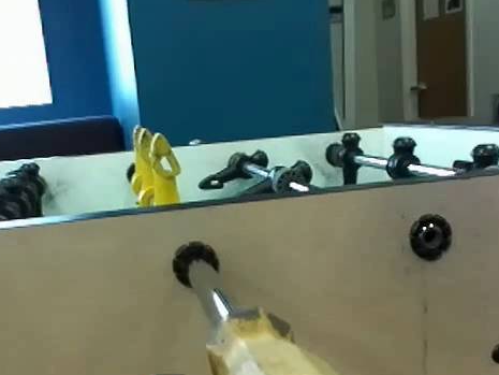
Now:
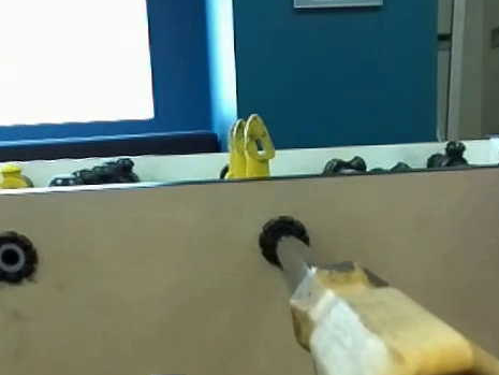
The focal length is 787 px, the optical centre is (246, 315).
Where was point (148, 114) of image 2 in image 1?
[46, 99]
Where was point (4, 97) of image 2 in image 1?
out of view
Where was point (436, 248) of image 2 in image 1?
[333, 262]
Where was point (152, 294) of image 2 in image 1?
[75, 321]
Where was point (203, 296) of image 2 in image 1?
[123, 319]
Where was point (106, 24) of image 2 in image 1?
out of view
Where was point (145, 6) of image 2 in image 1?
out of view
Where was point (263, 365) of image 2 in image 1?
out of view
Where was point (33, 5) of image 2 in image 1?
out of view
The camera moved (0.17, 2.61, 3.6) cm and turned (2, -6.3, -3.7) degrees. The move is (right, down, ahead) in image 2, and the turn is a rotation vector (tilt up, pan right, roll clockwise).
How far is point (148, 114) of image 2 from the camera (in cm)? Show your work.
In image 1: (46, 99)
Lens distortion: small
With the camera's turn undone = (46, 99) rotated by (-2, 6.3, 3.7) degrees = (150, 123)
Disparity in y = 123 - 114 = 9 px, too small to triangulate
Depth by eye ≈ 251.2 cm
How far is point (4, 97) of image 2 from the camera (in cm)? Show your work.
In image 1: out of view, so can't triangulate
Depth by eye ≈ 247.8 cm
